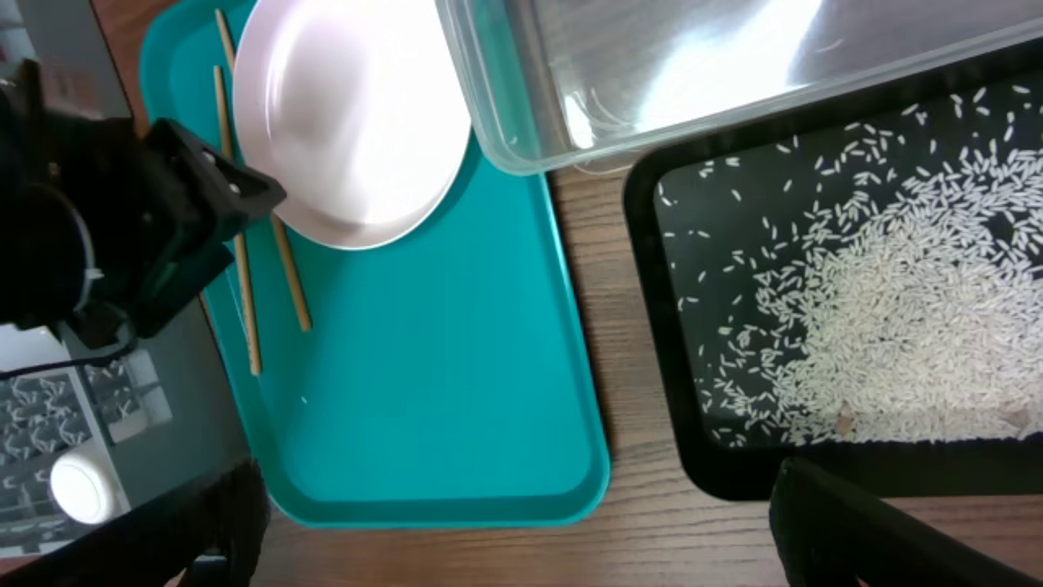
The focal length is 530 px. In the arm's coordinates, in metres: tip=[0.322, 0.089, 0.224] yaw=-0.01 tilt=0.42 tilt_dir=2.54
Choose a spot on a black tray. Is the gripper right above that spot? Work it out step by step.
Black tray: pixel (983, 467)
Spot straight below the gripper: (654, 279)
Offset right in the picture ≈ 0.161 m
Offset up in the picture ≈ -0.080 m
Picture right, in the arm's axes = (cos(yaw), sin(yaw)) = (cos(-0.01), sin(-0.01)) = (1.000, -0.010)
Picture up, in the arm's axes = (-sin(yaw), cos(yaw)) = (0.010, 1.000)
Move = offset right × picture right + offset up × picture up = 0.161 × (1.000, -0.010) + (-0.080) × (0.010, 1.000) = (0.160, -0.082) m
New position = tip + move = (0.322, 0.089) + (0.160, -0.082) = (0.482, 0.007) m
Length of the move = √(0.160² + (-0.082)²) = 0.180 m
Lined up (within 0.02 m)? 0.180 ≥ 0.02, so no
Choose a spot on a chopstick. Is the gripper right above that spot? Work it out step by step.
Chopstick: pixel (287, 251)
Spot straight below the gripper: (654, 279)
Offset right in the picture ≈ -0.271 m
Offset up in the picture ≈ 0.002 m
Picture right, in the arm's axes = (cos(yaw), sin(yaw)) = (cos(-0.01), sin(-0.01)) = (1.000, -0.010)
Picture up, in the arm's axes = (-sin(yaw), cos(yaw)) = (0.010, 1.000)
Move = offset right × picture right + offset up × picture up = -0.271 × (1.000, -0.010) + 0.002 × (0.010, 1.000) = (-0.271, 0.005) m
New position = tip + move = (0.322, 0.089) + (-0.271, 0.005) = (0.051, 0.094) m
Length of the move = √((-0.271)² + 0.005²) = 0.271 m
Lined up (within 0.02 m)? 0.271 ≥ 0.02, so no
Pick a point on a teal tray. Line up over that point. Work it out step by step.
Teal tray: pixel (418, 408)
Spot straight below the gripper: (654, 279)
Offset right in the picture ≈ -0.163 m
Offset up in the picture ≈ -0.108 m
Picture right, in the arm's axes = (cos(yaw), sin(yaw)) = (cos(-0.01), sin(-0.01)) = (1.000, -0.010)
Picture up, in the arm's axes = (-sin(yaw), cos(yaw)) = (0.010, 1.000)
Move = offset right × picture right + offset up × picture up = -0.163 × (1.000, -0.010) + (-0.108) × (0.010, 1.000) = (-0.164, -0.106) m
New position = tip + move = (0.322, 0.089) + (-0.164, -0.106) = (0.158, -0.017) m
Length of the move = √((-0.164)² + (-0.106)²) = 0.195 m
Lined up before moving (within 0.02 m)? 0.195 ≥ 0.02, so no
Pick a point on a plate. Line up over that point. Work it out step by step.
Plate: pixel (352, 121)
Spot straight below the gripper: (654, 279)
Offset right in the picture ≈ -0.204 m
Offset up in the picture ≈ 0.094 m
Picture right, in the arm's axes = (cos(yaw), sin(yaw)) = (cos(-0.01), sin(-0.01)) = (1.000, -0.010)
Picture up, in the arm's axes = (-sin(yaw), cos(yaw)) = (0.010, 1.000)
Move = offset right × picture right + offset up × picture up = -0.204 × (1.000, -0.010) + 0.094 × (0.010, 1.000) = (-0.203, 0.096) m
New position = tip + move = (0.322, 0.089) + (-0.203, 0.096) = (0.119, 0.185) m
Length of the move = √((-0.203)² + 0.096²) = 0.225 m
Lined up before moving (within 0.02 m)? 0.225 ≥ 0.02, so no
